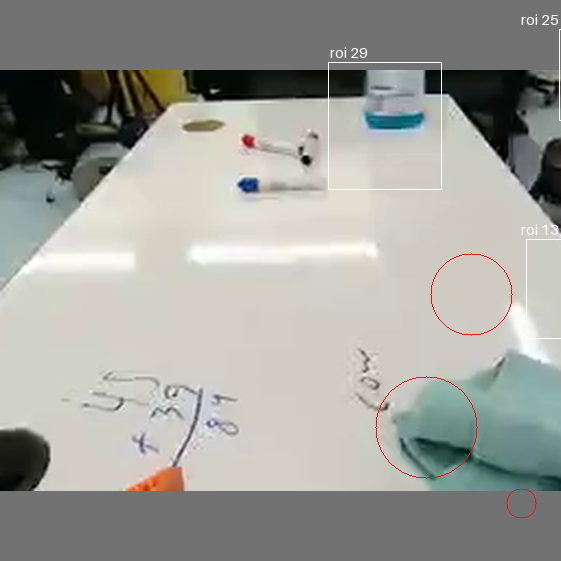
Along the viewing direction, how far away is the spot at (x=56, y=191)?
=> It's about 313.3cm away.
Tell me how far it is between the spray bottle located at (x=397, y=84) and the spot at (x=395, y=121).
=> 6.1cm or so.
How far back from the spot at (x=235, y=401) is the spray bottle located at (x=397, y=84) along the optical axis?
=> The spray bottle located at (x=397, y=84) is 55.5cm farther back.
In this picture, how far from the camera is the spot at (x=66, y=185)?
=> The camera is 318.8cm from the spot at (x=66, y=185).
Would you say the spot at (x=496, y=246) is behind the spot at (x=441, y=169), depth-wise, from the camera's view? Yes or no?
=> No.
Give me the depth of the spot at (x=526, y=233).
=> Depth: 58.5cm.
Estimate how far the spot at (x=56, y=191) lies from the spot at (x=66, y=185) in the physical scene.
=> The distance is about 7.9cm.
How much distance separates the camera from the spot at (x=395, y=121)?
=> Roughly 98.2cm from the viewpoint.
